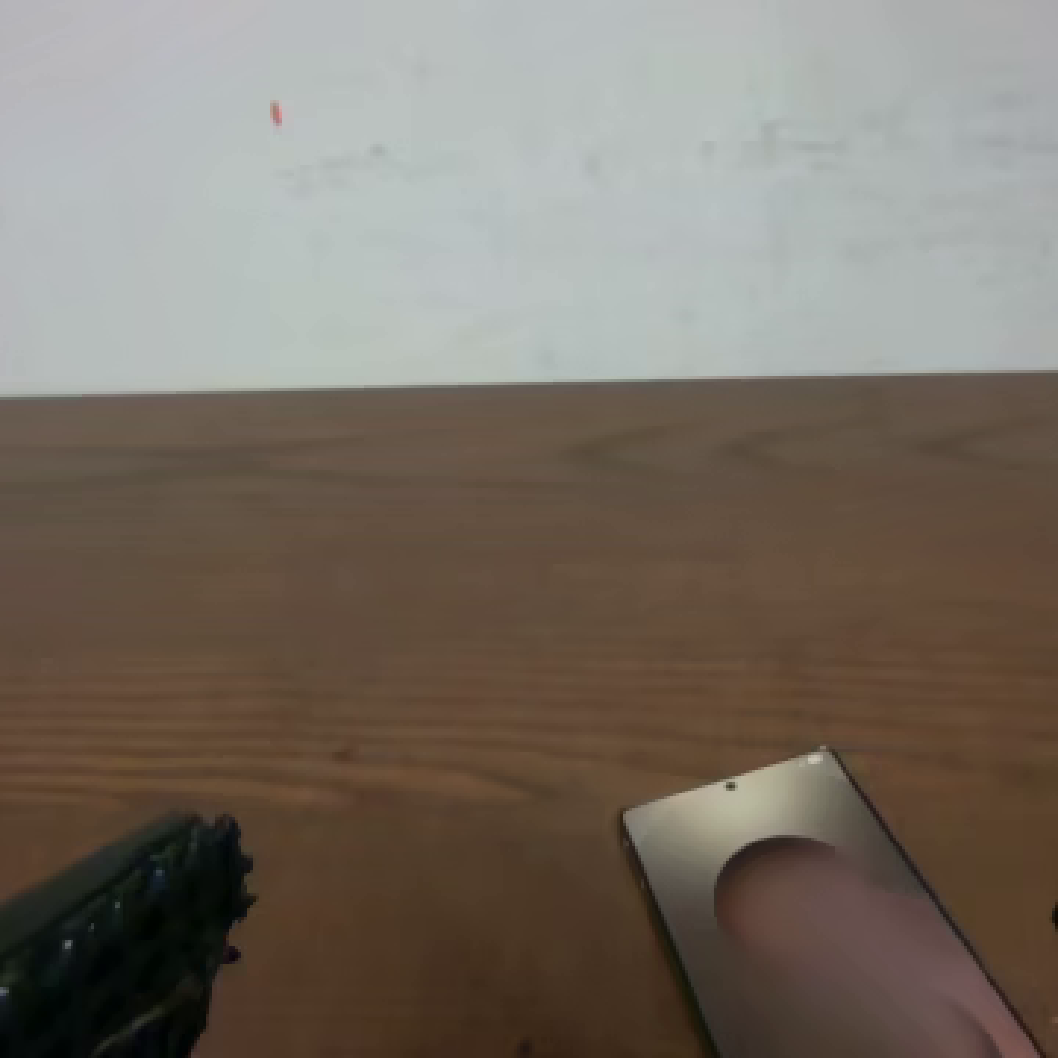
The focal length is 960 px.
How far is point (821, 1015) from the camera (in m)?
0.243
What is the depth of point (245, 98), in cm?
51.9
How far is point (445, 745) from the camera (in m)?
0.338
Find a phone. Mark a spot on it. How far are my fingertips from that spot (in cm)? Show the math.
Where the fingertips would meet: pixel (645, 867), depth ≈ 9.5 cm
Phone: pixel (827, 959), depth ≈ 25.6 cm
Ahead = object depth - fingertip depth = 25.6 - 9.5 = 16.1 cm
Right of the fingertips ≈ 4.7 cm
Down from the fingertips ≈ 8.2 cm
Total distance = sqrt(ahead^2 + right^2 + down^2) = sqrt(16.1^2 + 4.7^2 + 8.2^2) = 18.7 cm
